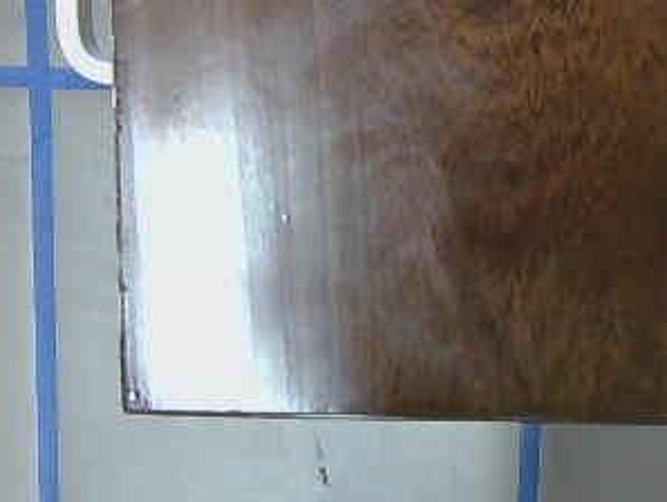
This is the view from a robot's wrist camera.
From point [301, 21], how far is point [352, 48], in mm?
Approximately 15 millimeters.
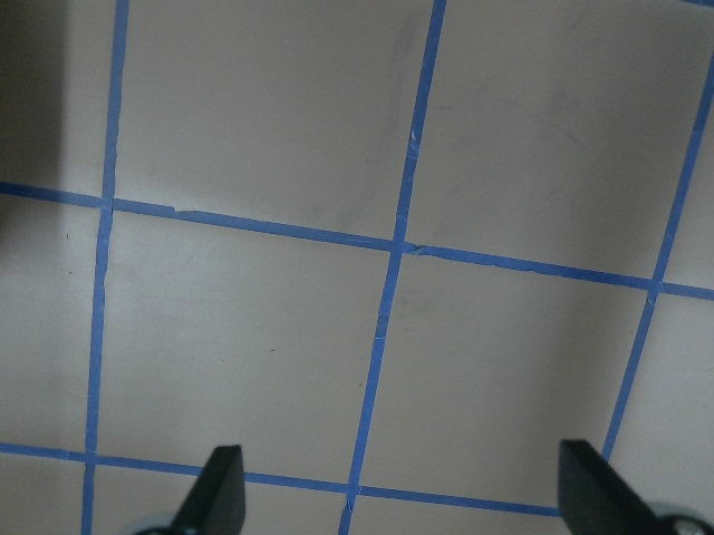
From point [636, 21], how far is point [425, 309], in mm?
Approximately 297 millimeters.
